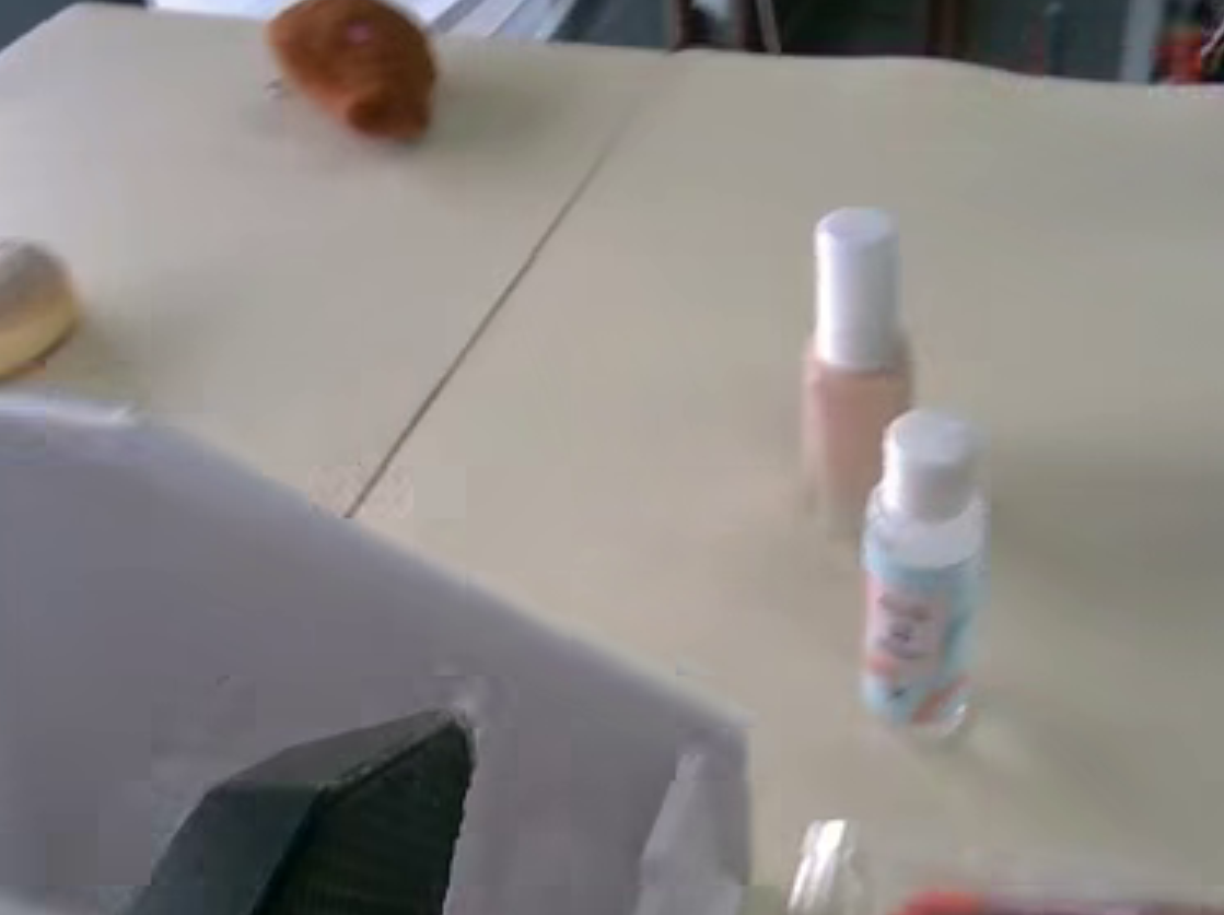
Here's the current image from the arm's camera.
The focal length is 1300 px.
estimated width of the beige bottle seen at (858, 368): 3.3 centimeters
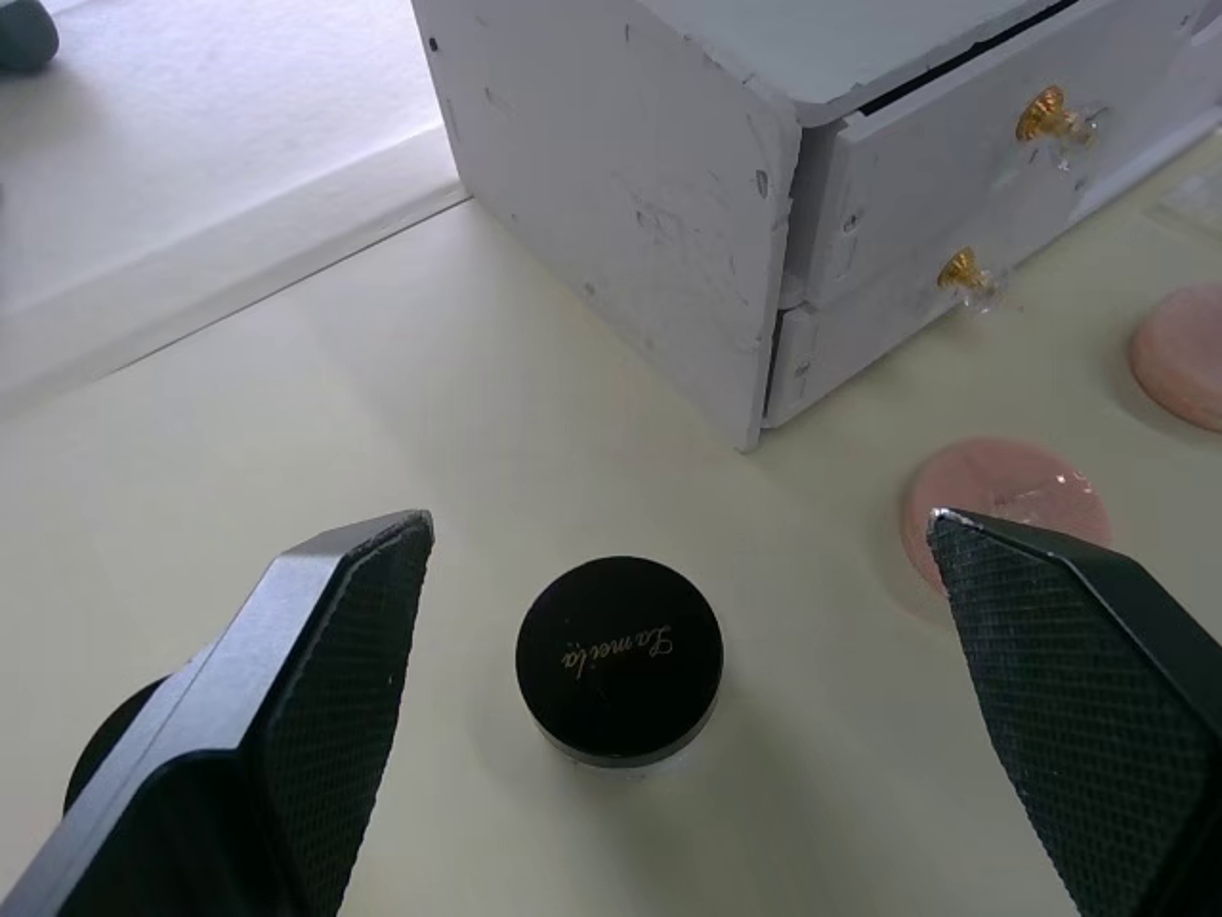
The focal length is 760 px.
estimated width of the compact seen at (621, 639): 5.1 centimeters
